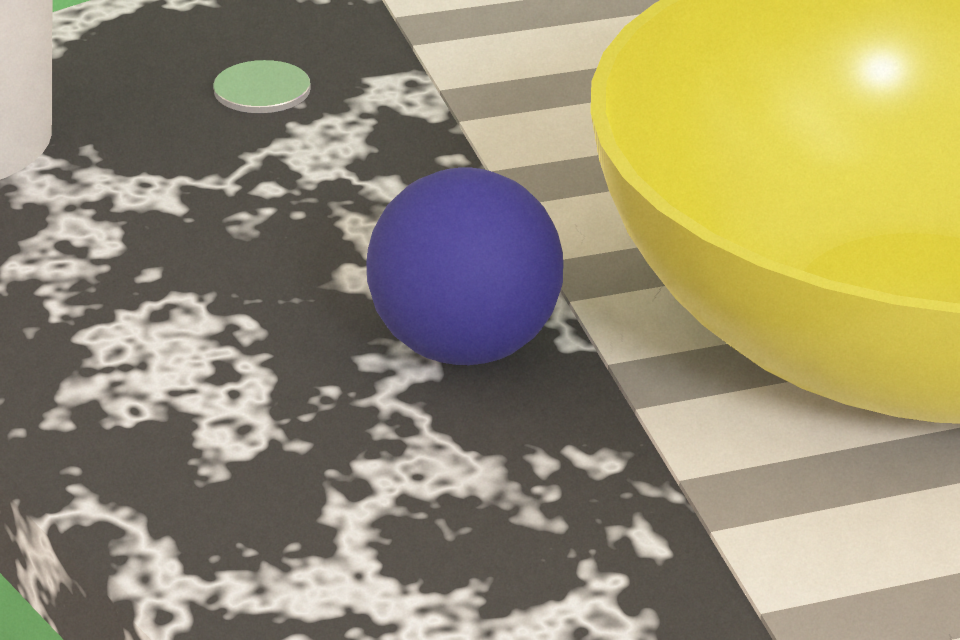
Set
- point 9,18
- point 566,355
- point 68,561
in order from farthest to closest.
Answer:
1. point 9,18
2. point 566,355
3. point 68,561

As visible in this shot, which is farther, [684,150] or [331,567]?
[684,150]

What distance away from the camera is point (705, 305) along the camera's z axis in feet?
1.50

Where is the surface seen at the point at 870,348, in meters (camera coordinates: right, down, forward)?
(0.069, 0.005, 0.435)

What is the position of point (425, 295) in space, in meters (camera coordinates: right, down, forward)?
(-0.011, -0.005, 0.476)

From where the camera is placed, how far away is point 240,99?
586 millimetres

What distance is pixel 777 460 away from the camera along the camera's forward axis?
47.2 centimetres

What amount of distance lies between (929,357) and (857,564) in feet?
0.14

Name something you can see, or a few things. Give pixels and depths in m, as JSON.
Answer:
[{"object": "ball", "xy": [465, 266], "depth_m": 0.473}]

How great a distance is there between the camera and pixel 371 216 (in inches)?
21.51

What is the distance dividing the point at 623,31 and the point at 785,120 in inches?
2.06

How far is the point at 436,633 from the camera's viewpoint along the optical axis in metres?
0.43

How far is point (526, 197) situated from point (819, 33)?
9.6 centimetres

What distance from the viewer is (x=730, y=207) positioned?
526 mm

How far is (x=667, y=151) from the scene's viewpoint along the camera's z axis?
20.38 inches

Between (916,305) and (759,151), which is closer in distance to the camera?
(916,305)

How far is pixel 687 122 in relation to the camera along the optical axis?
0.53m
